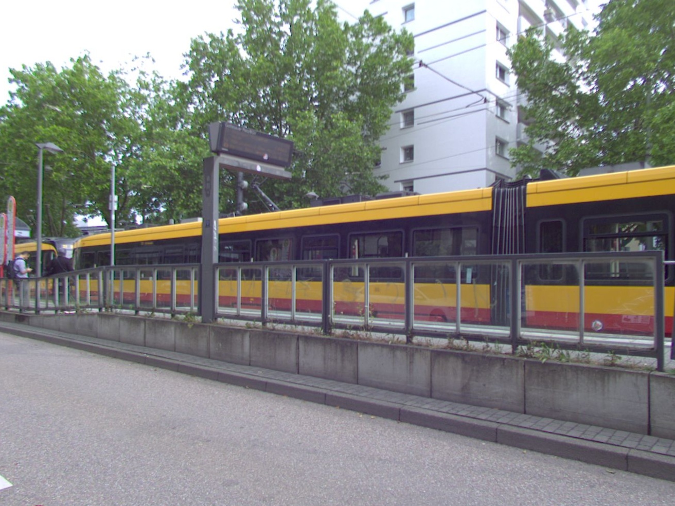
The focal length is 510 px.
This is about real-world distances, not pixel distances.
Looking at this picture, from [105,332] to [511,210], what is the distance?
8.71 meters

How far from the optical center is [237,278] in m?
7.72

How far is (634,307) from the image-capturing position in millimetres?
9280

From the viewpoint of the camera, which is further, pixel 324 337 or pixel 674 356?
pixel 324 337

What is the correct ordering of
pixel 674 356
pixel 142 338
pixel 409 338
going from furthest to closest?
pixel 142 338, pixel 409 338, pixel 674 356

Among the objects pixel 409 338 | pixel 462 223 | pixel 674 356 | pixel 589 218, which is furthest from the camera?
pixel 462 223

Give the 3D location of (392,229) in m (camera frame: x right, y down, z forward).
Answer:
(1.39, -0.57, 12.93)

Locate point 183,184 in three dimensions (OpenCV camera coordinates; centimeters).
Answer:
(-961, -413, 3230)

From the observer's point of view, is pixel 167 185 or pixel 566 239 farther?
pixel 167 185

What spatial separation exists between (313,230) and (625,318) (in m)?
8.17

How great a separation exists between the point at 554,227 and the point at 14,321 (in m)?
14.2

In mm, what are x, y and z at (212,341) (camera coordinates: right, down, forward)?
(-1908, 1314, 7806)

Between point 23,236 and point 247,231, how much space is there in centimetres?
878

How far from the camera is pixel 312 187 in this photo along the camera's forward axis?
33.0 metres

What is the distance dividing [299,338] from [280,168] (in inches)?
153

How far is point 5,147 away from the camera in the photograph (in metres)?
40.2

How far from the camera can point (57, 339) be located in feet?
34.7

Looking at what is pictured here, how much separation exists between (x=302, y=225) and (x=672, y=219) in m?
9.20

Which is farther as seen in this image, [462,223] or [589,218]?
[462,223]

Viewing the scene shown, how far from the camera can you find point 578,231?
32.9 feet

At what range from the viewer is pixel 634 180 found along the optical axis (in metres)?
9.45

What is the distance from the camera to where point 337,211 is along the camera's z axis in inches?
560

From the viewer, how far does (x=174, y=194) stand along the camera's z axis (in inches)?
1271
